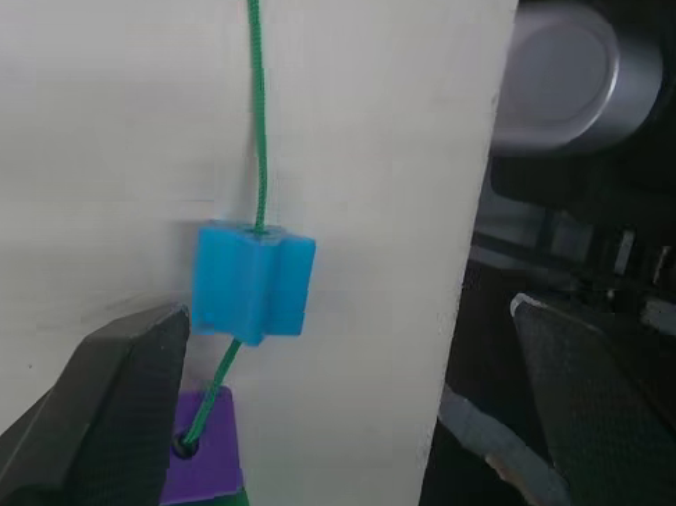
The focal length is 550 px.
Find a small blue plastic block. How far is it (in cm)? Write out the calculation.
Position in the image: (252, 275)
Edge pixels: (196, 279), (308, 290)
Size in pixels = √((308 − 196)² + (290 − 279)²) = 113 px
Physical size ≈ 2.4 cm
Distance from the camera = focal length × physical size / size in pixels = 550 × 2.4 / 113 = 11.7 cm
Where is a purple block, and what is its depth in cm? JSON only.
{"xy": [202, 477], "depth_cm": 12.9}
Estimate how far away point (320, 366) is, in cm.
15.8
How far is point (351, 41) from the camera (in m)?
0.130
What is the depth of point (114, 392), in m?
0.068
